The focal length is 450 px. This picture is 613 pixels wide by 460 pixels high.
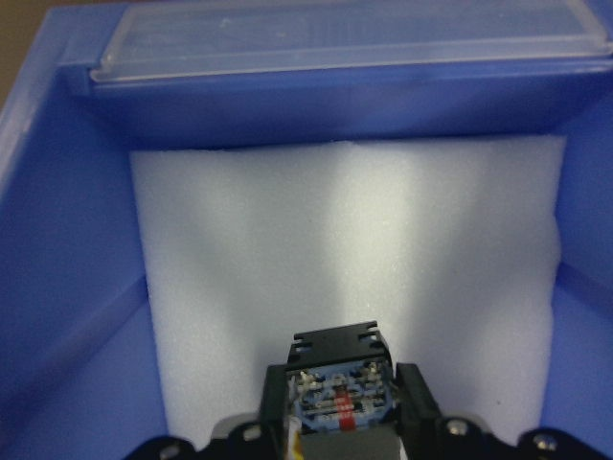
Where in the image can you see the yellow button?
(297, 448)

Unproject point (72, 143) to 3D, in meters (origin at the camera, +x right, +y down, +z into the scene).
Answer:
(-0.074, -0.027, 0.140)

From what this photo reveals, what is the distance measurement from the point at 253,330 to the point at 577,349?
13.1 centimetres

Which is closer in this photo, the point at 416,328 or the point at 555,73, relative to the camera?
the point at 555,73

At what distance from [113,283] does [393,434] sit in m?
0.110

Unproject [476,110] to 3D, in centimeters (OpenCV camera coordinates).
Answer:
(5.9, -4.2, 15.6)

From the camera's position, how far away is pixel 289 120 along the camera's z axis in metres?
0.158

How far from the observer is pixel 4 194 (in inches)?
4.41

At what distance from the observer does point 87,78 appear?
0.446 feet

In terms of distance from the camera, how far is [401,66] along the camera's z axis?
0.133 meters

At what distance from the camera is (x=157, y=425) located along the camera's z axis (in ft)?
0.642

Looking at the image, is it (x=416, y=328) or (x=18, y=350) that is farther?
(x=416, y=328)

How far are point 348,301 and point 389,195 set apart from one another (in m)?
0.048

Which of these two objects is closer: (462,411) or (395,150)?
(395,150)

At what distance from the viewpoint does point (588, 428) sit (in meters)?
0.169

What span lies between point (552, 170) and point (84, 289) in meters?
0.176

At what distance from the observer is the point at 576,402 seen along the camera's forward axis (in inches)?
6.93

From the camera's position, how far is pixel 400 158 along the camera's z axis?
17.4 centimetres
